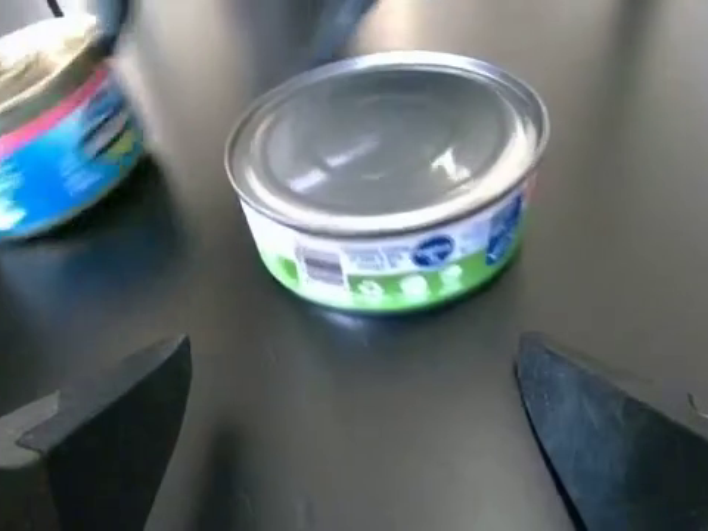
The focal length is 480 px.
Q: whether pixel (486,25) is farther from the viewer than pixel (621,273)
A: yes
Q: whether pixel (362,68) is farther from the viewer than pixel (396,285)
A: yes
Q: whether pixel (62,344) is farther from the viewer than pixel (52,400)
A: yes
